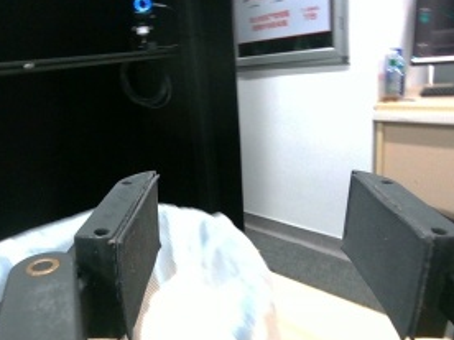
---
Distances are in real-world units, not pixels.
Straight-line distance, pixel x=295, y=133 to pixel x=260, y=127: twenty-one centimetres.
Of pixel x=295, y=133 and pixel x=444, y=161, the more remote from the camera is pixel x=295, y=133.
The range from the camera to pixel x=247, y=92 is one hundred eighty-eight centimetres.
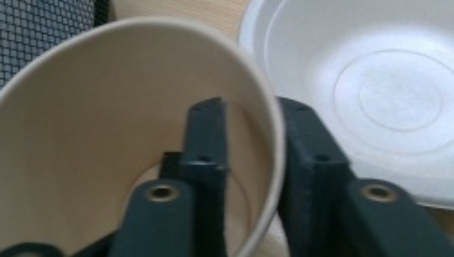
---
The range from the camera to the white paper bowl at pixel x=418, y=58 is nineteen centimetres.
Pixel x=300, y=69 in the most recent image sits eighteen centimetres from the camera.
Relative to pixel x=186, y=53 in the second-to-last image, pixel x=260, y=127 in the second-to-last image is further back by thirty centimetres.
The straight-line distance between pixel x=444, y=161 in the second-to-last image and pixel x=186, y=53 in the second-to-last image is one hundred fifteen centimetres.
